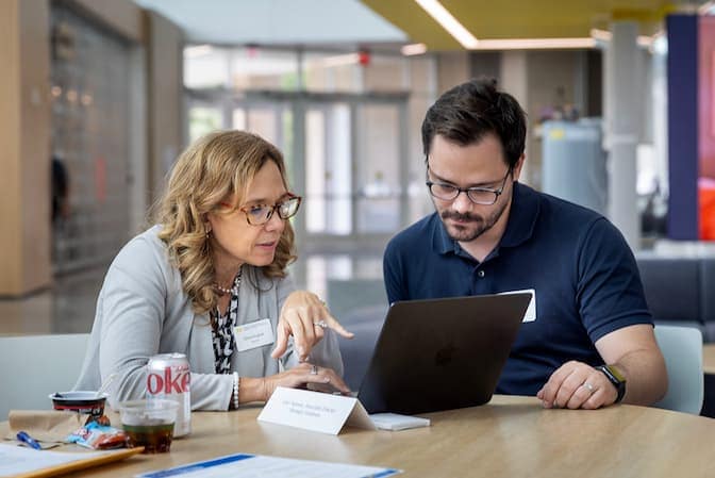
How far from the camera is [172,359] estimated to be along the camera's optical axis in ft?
6.84

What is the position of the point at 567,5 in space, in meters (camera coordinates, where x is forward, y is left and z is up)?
(14.08, -2.71, 3.01)

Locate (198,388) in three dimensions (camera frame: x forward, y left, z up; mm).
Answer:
(2402, 350, -328)

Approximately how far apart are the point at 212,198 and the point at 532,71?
66.9 ft

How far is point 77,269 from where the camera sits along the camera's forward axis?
50.8ft

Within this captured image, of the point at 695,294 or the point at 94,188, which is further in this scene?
the point at 94,188

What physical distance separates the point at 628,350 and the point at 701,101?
9795 mm

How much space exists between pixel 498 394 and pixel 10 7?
10706 mm

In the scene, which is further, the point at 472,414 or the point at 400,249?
the point at 400,249

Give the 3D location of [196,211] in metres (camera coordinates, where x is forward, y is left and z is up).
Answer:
(2.74, 0.40, 0.07)

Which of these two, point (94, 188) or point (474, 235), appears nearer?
point (474, 235)

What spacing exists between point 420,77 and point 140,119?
702 cm

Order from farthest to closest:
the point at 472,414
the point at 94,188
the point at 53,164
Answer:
the point at 94,188
the point at 53,164
the point at 472,414

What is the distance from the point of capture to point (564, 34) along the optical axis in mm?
17344

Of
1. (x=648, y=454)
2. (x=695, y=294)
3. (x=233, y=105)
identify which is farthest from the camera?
(x=233, y=105)

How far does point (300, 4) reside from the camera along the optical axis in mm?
20188

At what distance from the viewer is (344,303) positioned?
356 inches

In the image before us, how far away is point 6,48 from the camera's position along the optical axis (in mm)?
12172

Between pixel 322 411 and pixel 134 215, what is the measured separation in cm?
1692

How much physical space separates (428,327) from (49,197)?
1207 centimetres

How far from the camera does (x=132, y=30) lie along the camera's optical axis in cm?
1777

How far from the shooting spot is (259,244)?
272 centimetres

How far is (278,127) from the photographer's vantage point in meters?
22.1
